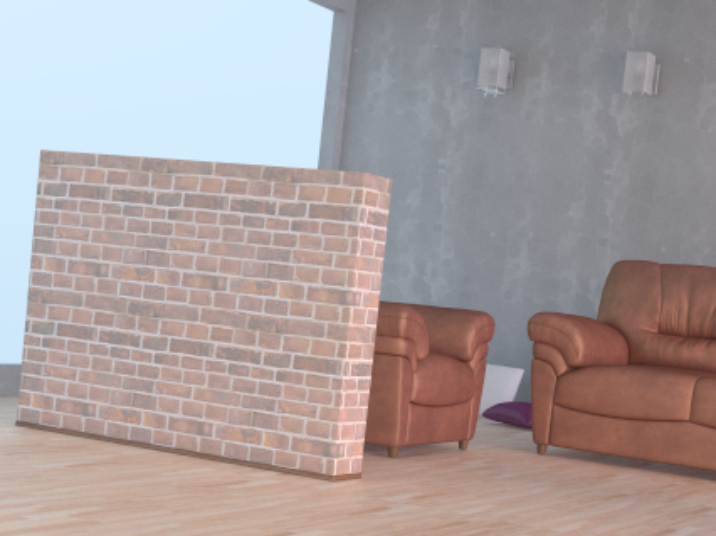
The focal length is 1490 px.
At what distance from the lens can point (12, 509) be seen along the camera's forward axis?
3.86 meters

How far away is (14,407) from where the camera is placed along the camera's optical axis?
6.42 meters

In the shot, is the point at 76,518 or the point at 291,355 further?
the point at 291,355

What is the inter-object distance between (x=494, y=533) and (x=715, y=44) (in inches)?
186

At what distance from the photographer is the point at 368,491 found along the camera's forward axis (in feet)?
16.1

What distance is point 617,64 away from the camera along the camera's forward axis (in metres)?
8.53

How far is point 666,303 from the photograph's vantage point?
7231mm

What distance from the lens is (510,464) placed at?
621cm

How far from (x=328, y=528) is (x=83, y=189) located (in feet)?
6.91

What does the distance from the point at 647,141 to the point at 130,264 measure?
3849 mm

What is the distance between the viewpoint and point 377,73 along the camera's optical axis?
9.28 meters

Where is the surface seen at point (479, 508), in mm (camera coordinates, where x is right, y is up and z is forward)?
(396, -780, 4788)

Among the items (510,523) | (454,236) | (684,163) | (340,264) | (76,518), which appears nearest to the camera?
(76,518)

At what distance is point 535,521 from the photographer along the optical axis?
4.61 meters

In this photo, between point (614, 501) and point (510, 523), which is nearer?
point (510, 523)

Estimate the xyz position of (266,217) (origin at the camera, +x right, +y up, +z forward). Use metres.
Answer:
(-0.32, 0.17, 5.27)

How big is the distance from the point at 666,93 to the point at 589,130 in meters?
0.49

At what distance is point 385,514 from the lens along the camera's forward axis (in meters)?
4.43

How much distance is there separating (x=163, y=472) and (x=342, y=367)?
71cm

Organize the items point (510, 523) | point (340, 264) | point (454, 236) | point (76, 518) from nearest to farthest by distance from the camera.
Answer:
1. point (76, 518)
2. point (510, 523)
3. point (340, 264)
4. point (454, 236)

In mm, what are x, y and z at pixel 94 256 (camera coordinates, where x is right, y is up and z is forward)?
(-978, 40, 5622)

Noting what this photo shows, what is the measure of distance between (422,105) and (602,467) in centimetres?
330

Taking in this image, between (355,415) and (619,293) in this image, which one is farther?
(619,293)
